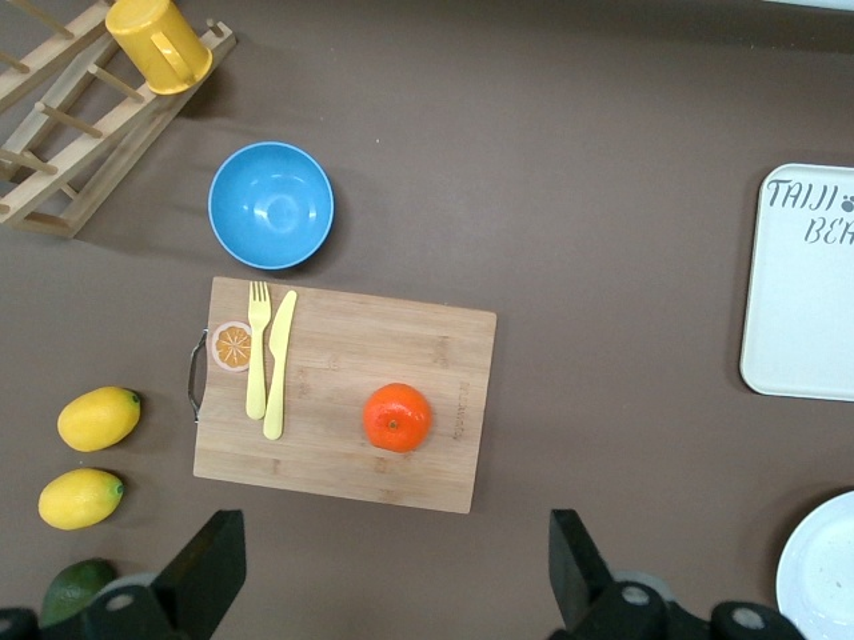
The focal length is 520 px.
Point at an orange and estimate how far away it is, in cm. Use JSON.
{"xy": [395, 414], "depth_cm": 54.6}
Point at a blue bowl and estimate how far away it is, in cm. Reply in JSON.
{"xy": [271, 206], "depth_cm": 59.6}
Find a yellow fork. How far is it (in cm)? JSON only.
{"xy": [259, 294], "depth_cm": 59.5}
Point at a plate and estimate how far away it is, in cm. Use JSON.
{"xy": [817, 560], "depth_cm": 60.8}
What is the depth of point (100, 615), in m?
0.100
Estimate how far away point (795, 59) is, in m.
0.591
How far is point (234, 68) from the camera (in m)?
0.602
